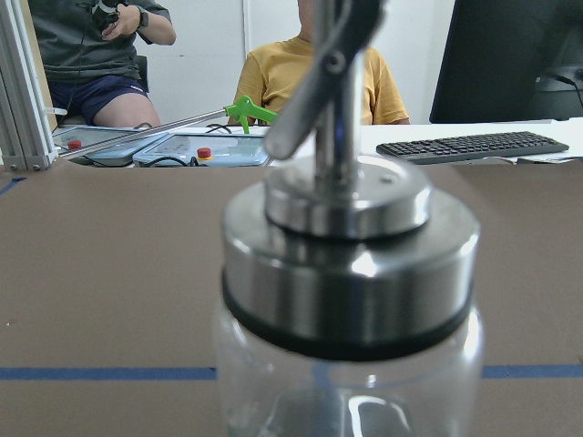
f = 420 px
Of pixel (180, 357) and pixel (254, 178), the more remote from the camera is pixel (254, 178).
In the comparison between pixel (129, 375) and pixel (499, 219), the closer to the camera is pixel (129, 375).
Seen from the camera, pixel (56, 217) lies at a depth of 18.6 inches.
